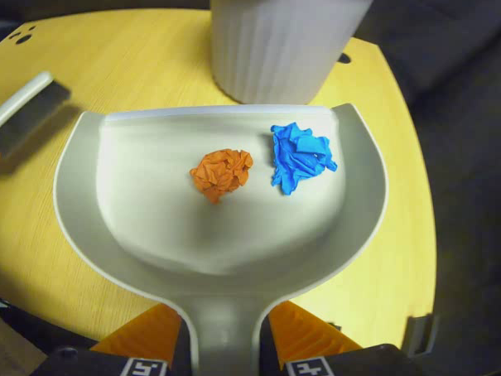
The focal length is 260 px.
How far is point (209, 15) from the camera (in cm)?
41.1
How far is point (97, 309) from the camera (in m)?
0.204
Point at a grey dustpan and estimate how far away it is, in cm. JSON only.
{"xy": [224, 246], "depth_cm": 16.6}
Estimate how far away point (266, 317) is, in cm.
10.5
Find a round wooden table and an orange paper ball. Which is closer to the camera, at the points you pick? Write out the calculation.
Round wooden table: at (125, 74), depth ≈ 33.5 cm
Orange paper ball: at (220, 173), depth ≈ 18.2 cm
Depths: 18.2 < 33.5
Answer: orange paper ball
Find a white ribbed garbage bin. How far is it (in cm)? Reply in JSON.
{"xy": [281, 28], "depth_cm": 19.3}
